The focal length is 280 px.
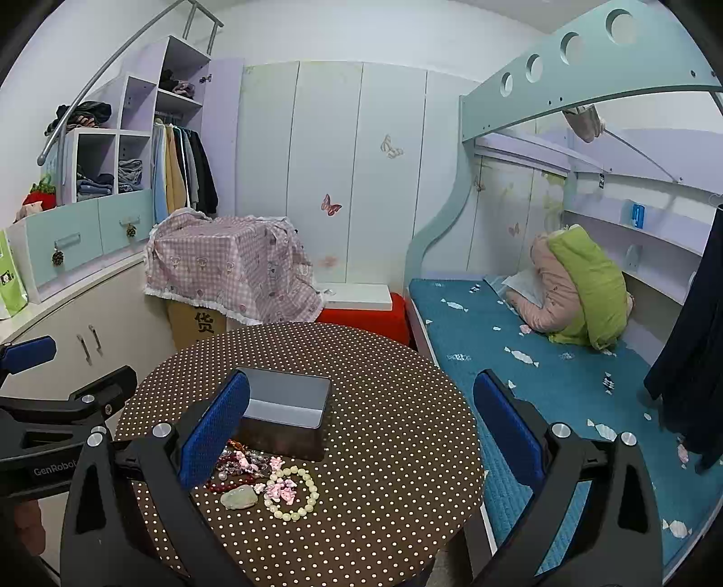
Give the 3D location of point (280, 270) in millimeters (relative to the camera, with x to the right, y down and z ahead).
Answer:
(-410, -122, 1402)

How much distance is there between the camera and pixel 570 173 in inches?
56.41

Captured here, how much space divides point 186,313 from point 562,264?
178.2 cm

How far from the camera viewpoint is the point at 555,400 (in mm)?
739

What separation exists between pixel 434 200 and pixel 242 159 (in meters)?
1.22

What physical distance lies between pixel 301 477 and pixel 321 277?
5.104 feet

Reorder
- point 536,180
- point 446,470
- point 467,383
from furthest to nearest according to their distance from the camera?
point 536,180
point 467,383
point 446,470

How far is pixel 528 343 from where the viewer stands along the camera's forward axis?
108.5 cm

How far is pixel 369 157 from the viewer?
4.960 feet

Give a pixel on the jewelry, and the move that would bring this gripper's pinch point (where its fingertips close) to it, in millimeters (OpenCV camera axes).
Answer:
[267,486], offset (-108, 185, 124)

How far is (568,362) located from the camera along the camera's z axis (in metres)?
0.93

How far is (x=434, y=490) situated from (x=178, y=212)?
4.743 ft

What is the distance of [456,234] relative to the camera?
166.8 cm

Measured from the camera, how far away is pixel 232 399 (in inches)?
3.72

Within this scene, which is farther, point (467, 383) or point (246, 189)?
point (246, 189)

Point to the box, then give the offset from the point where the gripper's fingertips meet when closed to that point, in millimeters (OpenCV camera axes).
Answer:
[283,413], offset (-90, 101, 162)

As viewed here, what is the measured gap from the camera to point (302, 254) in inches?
57.87

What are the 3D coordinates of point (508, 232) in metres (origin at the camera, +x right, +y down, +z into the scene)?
(0.988, -0.411, 1.646)

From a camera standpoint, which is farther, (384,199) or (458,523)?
(384,199)
